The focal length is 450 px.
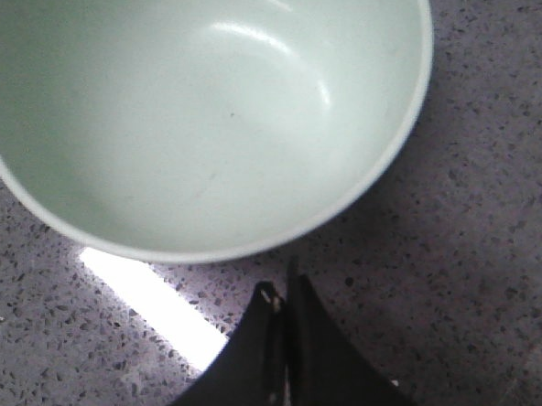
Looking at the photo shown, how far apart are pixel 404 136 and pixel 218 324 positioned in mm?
94

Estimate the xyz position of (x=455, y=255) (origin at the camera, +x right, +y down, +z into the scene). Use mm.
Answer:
(67, 19, 164)

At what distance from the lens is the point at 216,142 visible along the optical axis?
0.566ft

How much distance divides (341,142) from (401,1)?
5.0 centimetres

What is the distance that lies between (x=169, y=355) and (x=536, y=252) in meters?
0.136

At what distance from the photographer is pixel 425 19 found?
0.395ft

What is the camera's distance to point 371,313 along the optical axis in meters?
0.161

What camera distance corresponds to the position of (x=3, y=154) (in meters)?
0.118

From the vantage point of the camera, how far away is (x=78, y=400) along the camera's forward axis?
0.160m

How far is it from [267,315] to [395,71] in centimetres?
8.4

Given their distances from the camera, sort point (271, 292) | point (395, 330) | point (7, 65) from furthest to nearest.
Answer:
1. point (395, 330)
2. point (7, 65)
3. point (271, 292)

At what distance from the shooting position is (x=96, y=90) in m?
0.164

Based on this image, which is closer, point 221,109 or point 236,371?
point 236,371

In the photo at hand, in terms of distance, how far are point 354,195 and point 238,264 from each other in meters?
0.073

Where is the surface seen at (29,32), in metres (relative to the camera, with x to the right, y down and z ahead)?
(-0.075, -0.053, 0.142)

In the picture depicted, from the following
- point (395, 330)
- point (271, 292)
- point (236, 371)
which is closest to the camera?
point (236, 371)

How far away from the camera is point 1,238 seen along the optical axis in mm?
178

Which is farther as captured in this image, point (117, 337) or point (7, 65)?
point (117, 337)

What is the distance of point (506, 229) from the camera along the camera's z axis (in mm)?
165

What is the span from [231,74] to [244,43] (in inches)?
0.56

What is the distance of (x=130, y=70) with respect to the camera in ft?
0.567

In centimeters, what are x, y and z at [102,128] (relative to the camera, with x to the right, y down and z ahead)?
(-6.0, -2.7, 16.2)

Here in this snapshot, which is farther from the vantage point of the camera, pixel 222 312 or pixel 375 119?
pixel 222 312
